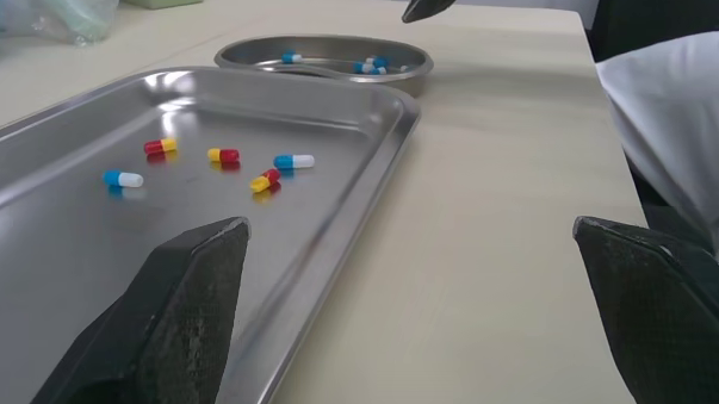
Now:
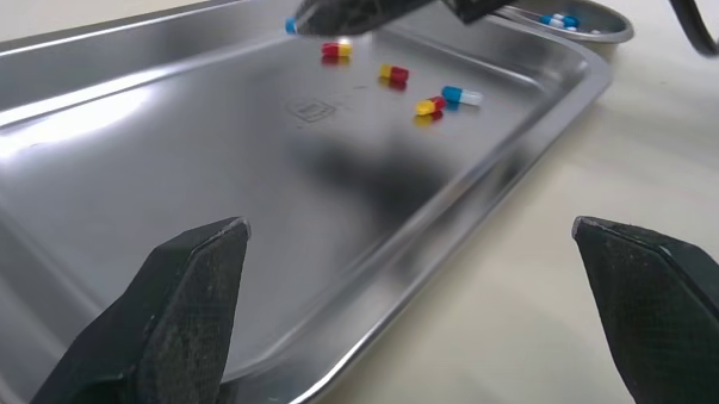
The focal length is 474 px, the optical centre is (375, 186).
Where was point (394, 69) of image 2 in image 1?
[222, 152]
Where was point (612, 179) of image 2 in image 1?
[444, 201]
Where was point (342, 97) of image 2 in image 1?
[176, 194]
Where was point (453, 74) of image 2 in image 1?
[282, 140]
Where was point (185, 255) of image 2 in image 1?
on the gripper
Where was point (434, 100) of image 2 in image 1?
[267, 175]
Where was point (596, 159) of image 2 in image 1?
[427, 186]
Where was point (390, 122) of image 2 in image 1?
[231, 206]
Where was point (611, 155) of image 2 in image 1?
[438, 179]
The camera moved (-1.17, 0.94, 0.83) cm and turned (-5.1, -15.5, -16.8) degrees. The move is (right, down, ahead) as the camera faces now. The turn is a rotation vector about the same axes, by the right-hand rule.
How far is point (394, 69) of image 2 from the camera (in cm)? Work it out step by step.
In image 1: (222, 152)
Lens distortion: small
With the camera's turn undone = (222, 152) rotated by (5.1, 15.5, 16.8) degrees = (374, 89)
Shift in x = 374 − 394 = -20 px
Pixels from centre = 374 − 375 = -1 px
Depth = (focal length × move right − pixels from centre × move ahead) ÷ shift = (474 × (-1.17) − (-1) × 0.83) ÷ (-20) = (-554.58 − (-0.83)) ÷ (-20) = -553.75 ÷ (-20) = 27.7 cm
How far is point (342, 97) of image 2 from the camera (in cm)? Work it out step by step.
In image 1: (176, 194)
Lens distortion: small
With the camera's turn undone = (176, 194) rotated by (5.1, 15.5, 16.8) degrees = (324, 117)
Shift in y = 117 − 97 = 20 px
Pixels from centre = 117 − 186 = -69 px
Depth = (focal length × move down − pixels from centre × move ahead) ÷ shift = (474 × 0.94 − (-69) × 0.83) ÷ 20 = (445.56 − (-57.27)) ÷ 20 = 502.83 ÷ 20 = 25.1 cm
